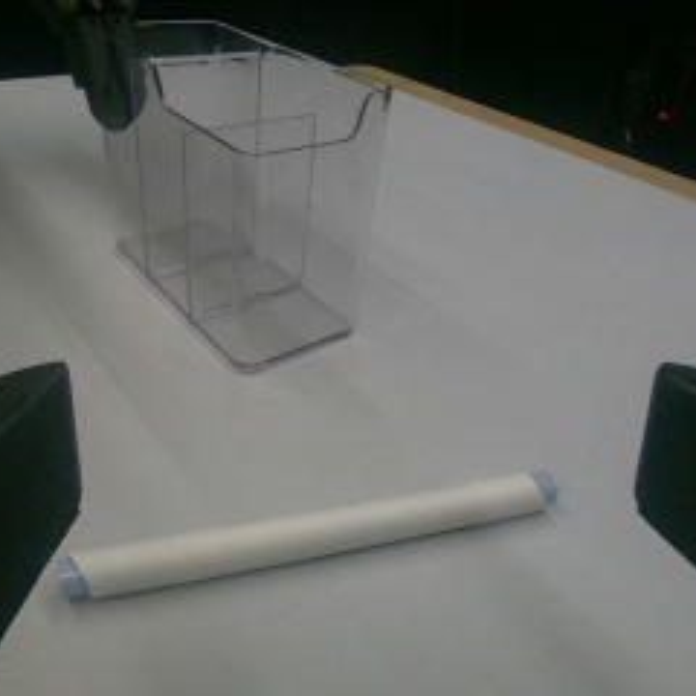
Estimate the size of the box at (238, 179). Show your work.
True size ≈ 13.1 cm
Edges: (212, 347), (261, 41)
Apparent size = √((261 − 212)² + (347 − 41)²) = 310 px
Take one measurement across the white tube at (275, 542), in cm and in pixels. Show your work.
True size ≈ 14.6 cm
Edges: (63, 580), (554, 493)
Apparent size = √((554 − 63)² + (580 − 493)²) = 499 px
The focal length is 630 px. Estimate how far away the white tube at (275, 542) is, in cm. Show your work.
Distance from the camera = focal length × true size ÷ apparent size = 630 × 14.6 ÷ 499 = 18.4 cm
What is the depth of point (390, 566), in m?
0.181
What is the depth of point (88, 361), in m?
0.250
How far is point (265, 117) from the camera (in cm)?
27.0
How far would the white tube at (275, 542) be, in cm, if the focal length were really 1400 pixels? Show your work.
Distance from the camera = focal length × true size ÷ apparent size = 1400 × 14.6 ÷ 499 = 41.0 cm
